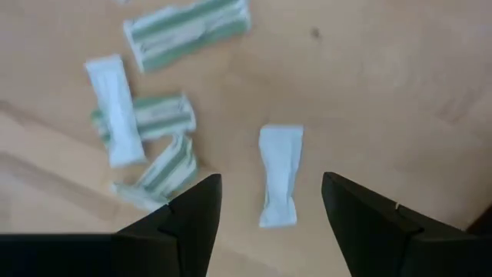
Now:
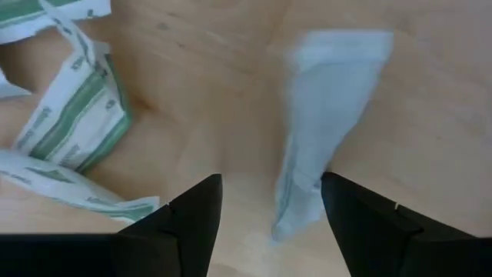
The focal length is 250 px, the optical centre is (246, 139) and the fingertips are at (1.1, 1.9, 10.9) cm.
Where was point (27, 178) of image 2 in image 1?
[141, 202]
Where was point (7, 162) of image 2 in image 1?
[132, 193]
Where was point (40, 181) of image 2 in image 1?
[147, 203]
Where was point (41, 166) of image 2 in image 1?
[148, 195]
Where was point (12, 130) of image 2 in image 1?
[136, 177]
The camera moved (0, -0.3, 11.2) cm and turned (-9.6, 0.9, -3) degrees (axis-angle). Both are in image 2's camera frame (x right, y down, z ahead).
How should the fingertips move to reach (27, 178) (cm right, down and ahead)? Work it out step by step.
Match in image 1: (141, 202)
Lens distortion: small
Without the rotation = (141, 202) rotated by (9.6, -0.9, 3) degrees = (137, 154)
Parallax in x = 137 - 27 = 110 px
Pixels from centre = 137 - 246 = -109 px
Depth = (focal length * move right - pixels from centre * move ahead) / parallax = (250 * 0 - (-109) * 11.2) / 110 = (0 - (-1220.8)) / 110 = 1220.8 / 110 = 11.1 cm
Right of the camera ~ -9.9 cm
Down from the camera ~ 1.7 cm
Offset = (right, down, depth) - fingertips = (-9.9, 1.7, 11.1) - (1.1, 1.9, 10.9) = (-11.0, -0.2, 0.2) cm
Between the fingers? no
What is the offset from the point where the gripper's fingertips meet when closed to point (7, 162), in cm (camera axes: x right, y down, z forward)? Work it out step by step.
Match in image 1: (132, 193)
Lens distortion: small
Without the rotation = (132, 193) rotated by (9.6, -0.9, 3) degrees = (128, 145)
Parallax in x = 128 - 7 = 121 px
Pixels from centre = 128 - 246 = -118 px
Depth = (focal length * move right - pixels from centre * move ahead) / parallax = (250 * 0 - (-118) * 11.2) / 121 = (0 - (-1321.6)) / 121 = 1321.6 / 121 = 10.9 cm
Right of the camera ~ -10.6 cm
Down from the camera ~ 1.0 cm
Offset = (right, down, depth) - fingertips = (-10.6, 1.0, 10.9) - (1.1, 1.9, 10.9) = (-11.7, -0.9, 0.0) cm
Between the fingers? no
